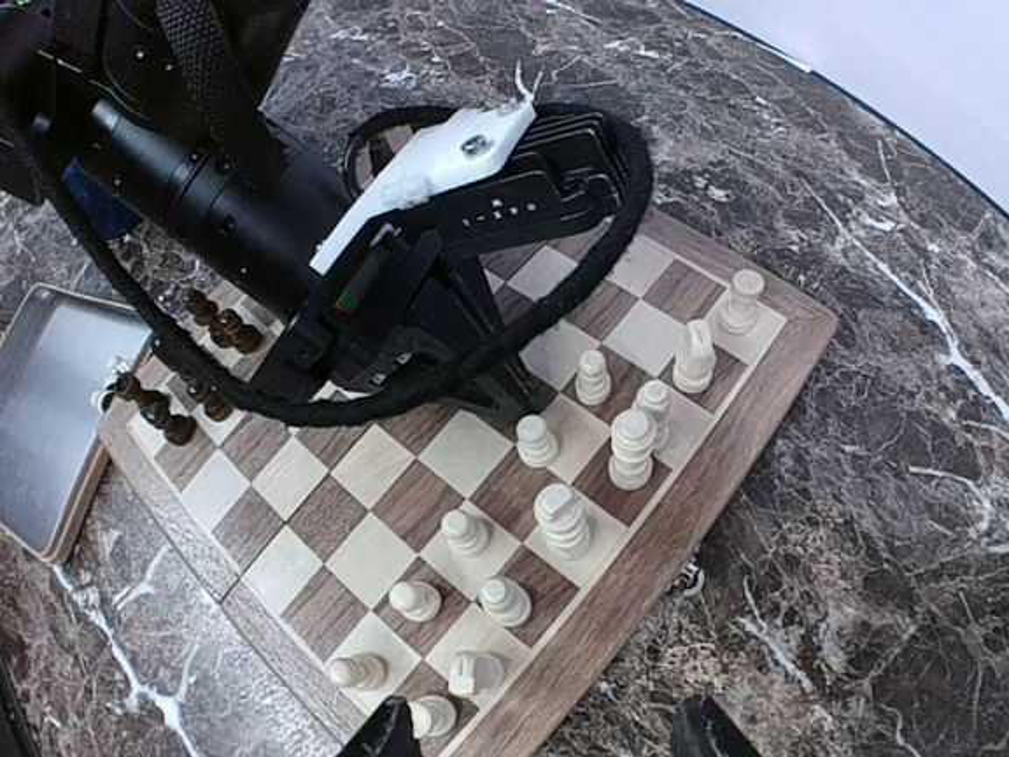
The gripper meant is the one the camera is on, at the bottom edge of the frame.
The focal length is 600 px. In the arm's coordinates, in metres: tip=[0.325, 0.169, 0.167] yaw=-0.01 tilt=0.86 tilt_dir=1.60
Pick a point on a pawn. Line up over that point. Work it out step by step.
Pawn: pixel (414, 600)
Going straight down, the gripper lands at: (562, 695)
Offset right in the image: about -0.056 m
Offset up in the image: about 0.035 m
Image right, in the arm's axes = (cos(yaw), sin(yaw)) = (cos(-0.01), sin(-0.01)) = (1.000, -0.010)
Image up, in the arm's axes = (-sin(yaw), cos(yaw)) = (0.010, 1.000)
Move = offset right * image right + offset up * image up = -0.056 * (1.000, -0.010) + 0.035 * (0.010, 1.000) = (-0.056, 0.036) m
Target = tip + move = (0.325, 0.169) + (-0.056, 0.036) = (0.269, 0.205) m
Length of the move = sqrt((-0.056)^2 + 0.036^2) = 0.067 m
Lined up before moving (within 0.02 m)? 0.067 >= 0.02, so no
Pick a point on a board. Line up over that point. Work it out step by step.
Board: pixel (298, 524)
Going straight down, the gripper lands at: (562, 695)
Offset right in the image: about -0.116 m
Offset up in the image: about 0.067 m
Image right, in the arm's axes = (cos(yaw), sin(yaw)) = (cos(-0.01), sin(-0.01)) = (1.000, -0.010)
Image up, in the arm's axes = (-sin(yaw), cos(yaw)) = (0.010, 1.000)
Move = offset right * image right + offset up * image up = -0.116 * (1.000, -0.010) + 0.067 * (0.010, 1.000) = (-0.115, 0.068) m
Target = tip + move = (0.325, 0.169) + (-0.115, 0.068) = (0.210, 0.237) m
Length of the move = sqrt((-0.115)^2 + 0.068^2) = 0.134 m
Lined up before moving (within 0.02 m)? 0.134 >= 0.02, so no
